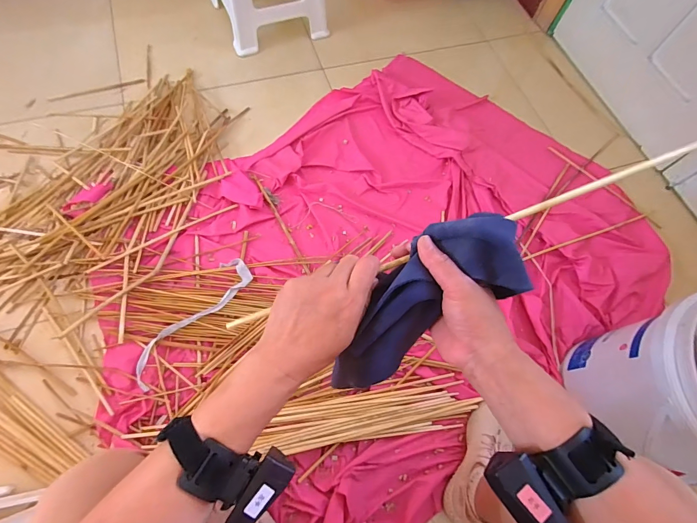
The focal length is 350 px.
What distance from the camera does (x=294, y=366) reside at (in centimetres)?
29.9

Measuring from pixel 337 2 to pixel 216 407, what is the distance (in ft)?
4.696

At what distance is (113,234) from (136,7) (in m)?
0.857

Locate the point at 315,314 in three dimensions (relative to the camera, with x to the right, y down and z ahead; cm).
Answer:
(-2.8, 4.6, 30.4)

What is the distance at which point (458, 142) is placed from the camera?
0.978m

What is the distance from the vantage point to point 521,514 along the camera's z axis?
0.864 ft

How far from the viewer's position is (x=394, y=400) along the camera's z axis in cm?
72.6

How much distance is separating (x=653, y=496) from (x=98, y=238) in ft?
3.212

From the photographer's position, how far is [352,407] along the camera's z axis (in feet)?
2.335

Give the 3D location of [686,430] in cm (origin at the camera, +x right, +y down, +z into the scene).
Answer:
(46.4, 23.3, 48.5)

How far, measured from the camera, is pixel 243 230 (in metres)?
0.863

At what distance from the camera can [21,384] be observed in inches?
27.78

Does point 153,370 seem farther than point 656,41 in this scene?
No

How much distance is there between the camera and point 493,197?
935mm

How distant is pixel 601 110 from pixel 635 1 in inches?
10.90

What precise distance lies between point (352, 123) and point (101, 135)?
2.217ft

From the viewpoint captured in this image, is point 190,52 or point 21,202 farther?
point 190,52

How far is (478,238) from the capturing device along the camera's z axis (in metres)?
0.312

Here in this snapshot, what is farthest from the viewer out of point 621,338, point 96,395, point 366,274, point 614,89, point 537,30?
point 537,30

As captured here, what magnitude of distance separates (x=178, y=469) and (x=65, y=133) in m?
1.047

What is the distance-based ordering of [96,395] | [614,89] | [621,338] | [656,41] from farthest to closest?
[614,89]
[656,41]
[96,395]
[621,338]

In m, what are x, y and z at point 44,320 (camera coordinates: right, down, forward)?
(-0.655, 0.126, 0.761)

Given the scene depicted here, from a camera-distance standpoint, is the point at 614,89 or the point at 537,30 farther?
the point at 537,30
